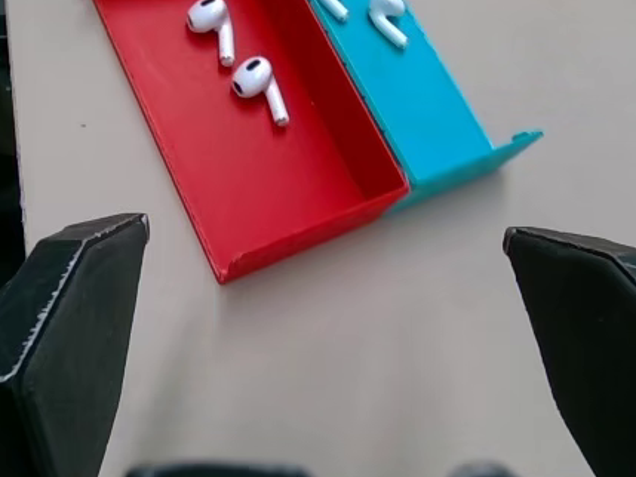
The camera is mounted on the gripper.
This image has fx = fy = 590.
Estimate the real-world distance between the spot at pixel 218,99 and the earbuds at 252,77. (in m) ~0.017 metres
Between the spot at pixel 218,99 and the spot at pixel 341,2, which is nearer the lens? The spot at pixel 218,99
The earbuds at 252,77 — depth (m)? ~0.236 metres
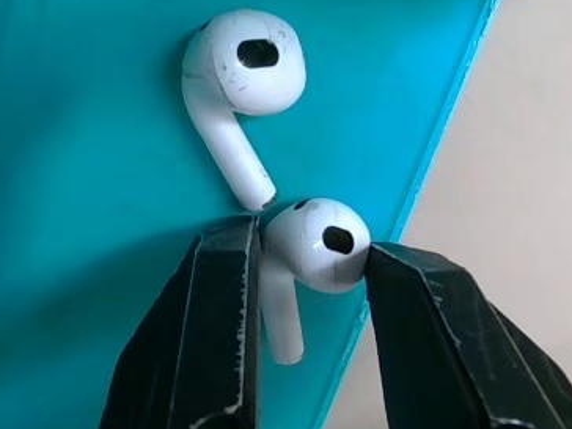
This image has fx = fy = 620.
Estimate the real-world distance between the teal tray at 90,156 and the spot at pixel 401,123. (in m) ~0.052 metres
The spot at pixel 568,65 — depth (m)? ~0.114 metres
